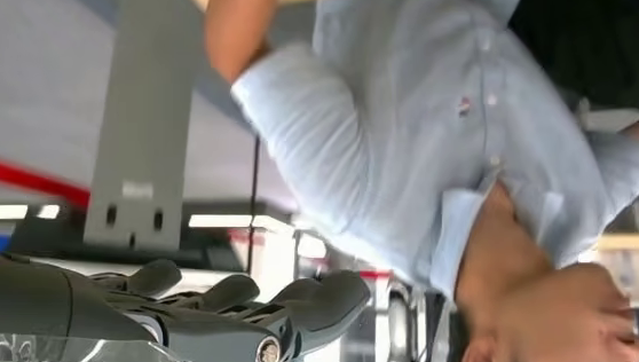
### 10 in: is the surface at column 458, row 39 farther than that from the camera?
Yes.

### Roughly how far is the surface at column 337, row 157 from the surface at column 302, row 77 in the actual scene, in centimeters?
9.2 cm.

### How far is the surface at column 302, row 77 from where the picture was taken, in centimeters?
51.9 cm.

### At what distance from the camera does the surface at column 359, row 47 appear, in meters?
0.608 m.

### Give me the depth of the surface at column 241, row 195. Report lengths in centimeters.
286.5 cm.

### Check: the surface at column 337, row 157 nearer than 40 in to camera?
Yes.

